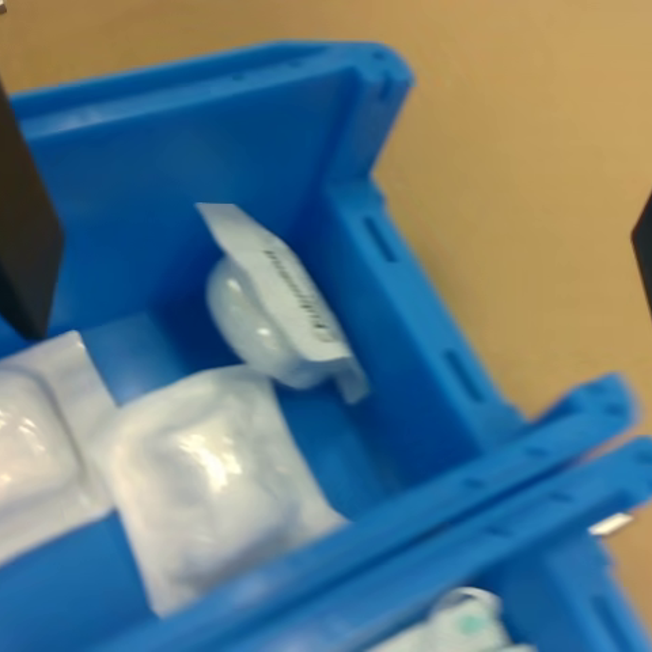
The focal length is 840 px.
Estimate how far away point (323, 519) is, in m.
0.314
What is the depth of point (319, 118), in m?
0.281
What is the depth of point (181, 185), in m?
0.275
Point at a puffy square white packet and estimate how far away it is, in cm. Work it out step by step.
Position in the image: (215, 489)
Edges: (123, 521), (289, 435)
Size in the image = sqrt((289 - 123)^2 + (521 - 435)^2) = 187 px
Physical size: about 6.6 cm
Depth = focal length * physical size / size in the image = 840 * 6.6 / 187 = 29.6 cm
